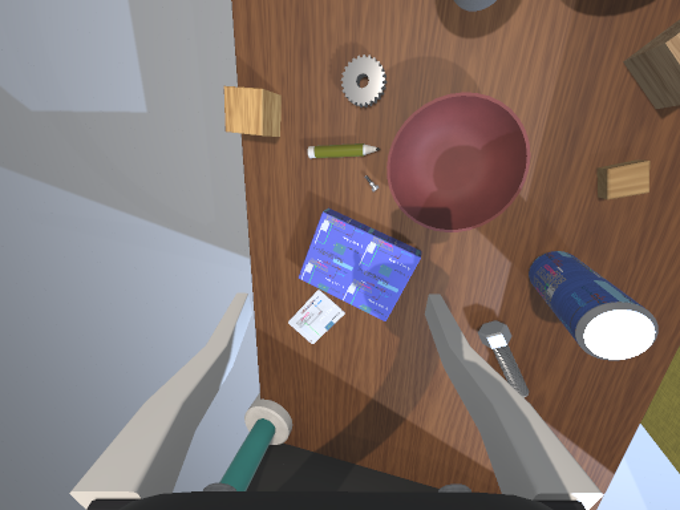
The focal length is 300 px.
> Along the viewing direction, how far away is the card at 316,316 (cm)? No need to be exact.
47
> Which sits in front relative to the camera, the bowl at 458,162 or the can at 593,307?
can
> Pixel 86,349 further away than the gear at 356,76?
yes
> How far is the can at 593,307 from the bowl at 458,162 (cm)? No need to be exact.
19
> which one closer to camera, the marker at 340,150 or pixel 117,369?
marker at 340,150
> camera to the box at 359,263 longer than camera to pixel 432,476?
no
